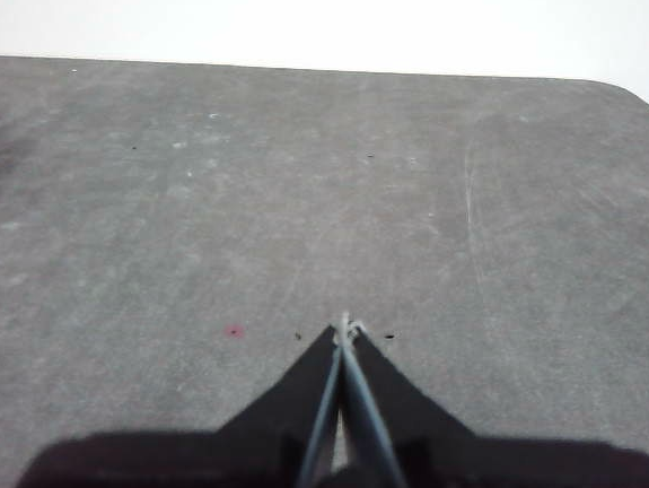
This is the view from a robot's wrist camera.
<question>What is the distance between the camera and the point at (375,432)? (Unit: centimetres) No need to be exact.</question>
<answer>Roughly 9 centimetres.</answer>
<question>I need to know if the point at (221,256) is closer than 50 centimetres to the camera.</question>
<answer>Yes.</answer>
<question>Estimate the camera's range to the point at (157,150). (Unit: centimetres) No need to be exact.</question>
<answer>Roughly 49 centimetres.</answer>
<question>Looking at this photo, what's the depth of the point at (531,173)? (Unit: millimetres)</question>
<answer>Roughly 477 millimetres.</answer>
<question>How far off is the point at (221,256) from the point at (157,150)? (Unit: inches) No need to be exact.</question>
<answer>Roughly 7 inches.</answer>
